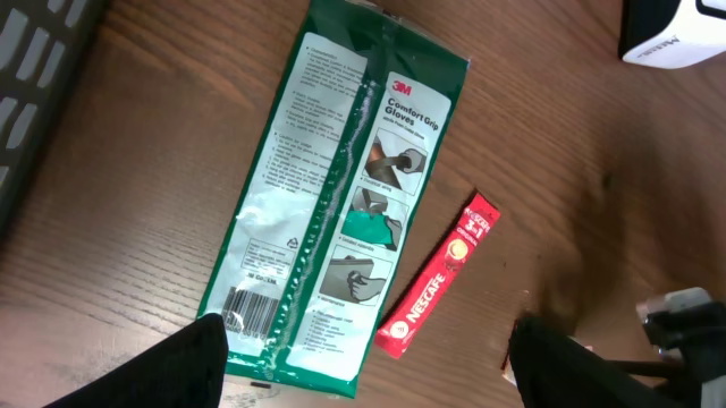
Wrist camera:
Q1. Along the approach vector, what's the offset from the TCP to the green packet at pixel (369,91)?
A1. ~22.1 centimetres

Q2. What's the distance to the barcode at pixel (247,311) from the camera position?
A2. ~26.8 centimetres

Q3. Horizontal and vertical move so the jaws point at the green packet at pixel (369,91)?
A3. right by 0.3 centimetres, then up by 2.6 centimetres

Q4. How far do the fingertips need to slide left or right to match up with the barcode at pixel (247,311)?
A4. left by 8.6 centimetres

